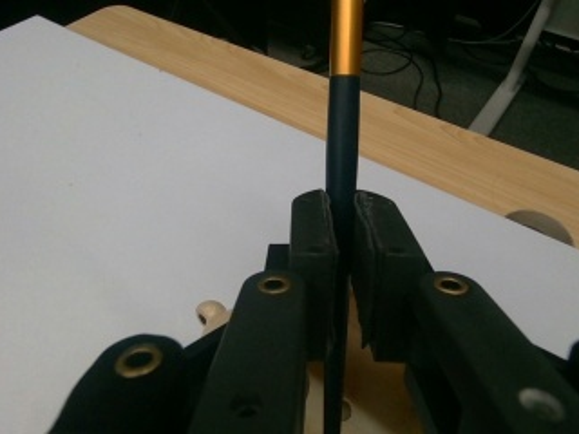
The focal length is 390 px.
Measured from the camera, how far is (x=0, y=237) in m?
0.26

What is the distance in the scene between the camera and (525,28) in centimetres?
149.7

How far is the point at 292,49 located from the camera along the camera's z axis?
159.3 cm

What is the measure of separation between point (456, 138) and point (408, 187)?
0.10m

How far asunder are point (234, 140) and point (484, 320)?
273 millimetres

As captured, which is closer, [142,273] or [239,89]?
[142,273]

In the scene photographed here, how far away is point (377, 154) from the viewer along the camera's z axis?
1.061ft

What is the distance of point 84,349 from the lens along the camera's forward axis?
0.704ft

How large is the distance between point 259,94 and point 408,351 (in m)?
0.34

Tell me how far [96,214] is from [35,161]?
0.08 meters

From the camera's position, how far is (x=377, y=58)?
1.65 metres

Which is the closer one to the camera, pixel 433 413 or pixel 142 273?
pixel 433 413

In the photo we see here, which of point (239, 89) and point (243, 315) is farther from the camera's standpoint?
point (239, 89)

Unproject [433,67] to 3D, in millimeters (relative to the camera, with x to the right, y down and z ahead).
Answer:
(597, -619, 1596)

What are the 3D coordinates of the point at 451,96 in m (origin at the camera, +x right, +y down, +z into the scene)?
(0.623, -0.463, 1.478)

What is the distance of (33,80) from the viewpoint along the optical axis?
372mm

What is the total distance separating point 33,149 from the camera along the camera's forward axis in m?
0.32

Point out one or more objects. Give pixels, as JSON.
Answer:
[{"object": "slim dark brush", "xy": [341, 170]}]
